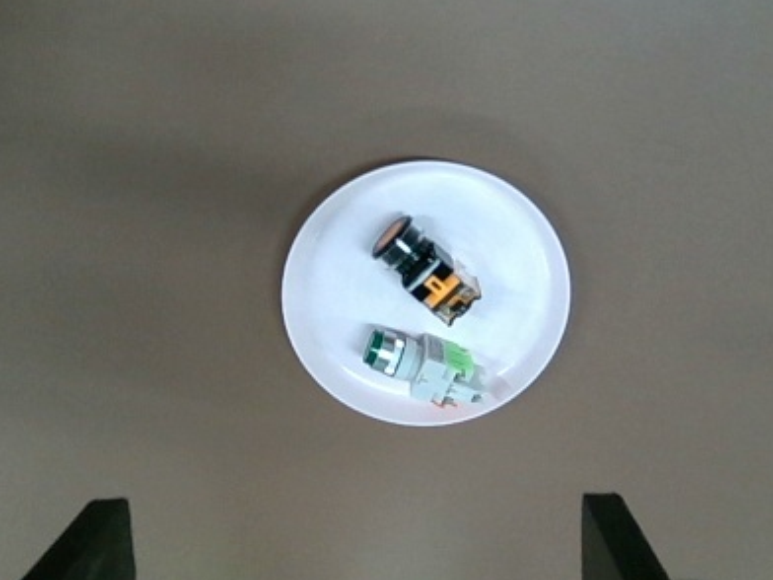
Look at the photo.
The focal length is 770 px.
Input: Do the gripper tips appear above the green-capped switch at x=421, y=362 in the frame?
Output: No.
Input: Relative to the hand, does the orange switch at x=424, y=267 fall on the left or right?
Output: Right, as far as I can tell.
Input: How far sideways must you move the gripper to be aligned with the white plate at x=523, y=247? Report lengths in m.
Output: 0.088 metres to the right or so.
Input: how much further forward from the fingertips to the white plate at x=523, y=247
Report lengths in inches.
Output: 12.9 inches along the approach axis.
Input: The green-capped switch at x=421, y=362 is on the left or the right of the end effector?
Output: The green-capped switch at x=421, y=362? right.
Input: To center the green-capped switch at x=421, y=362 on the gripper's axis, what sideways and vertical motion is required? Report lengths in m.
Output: It's 0.023 metres to the right and 0.061 metres down.
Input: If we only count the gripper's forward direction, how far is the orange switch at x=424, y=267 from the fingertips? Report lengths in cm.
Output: It's 29.9 centimetres.
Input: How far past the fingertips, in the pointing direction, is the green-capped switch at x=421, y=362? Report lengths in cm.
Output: Roughly 32.1 centimetres.
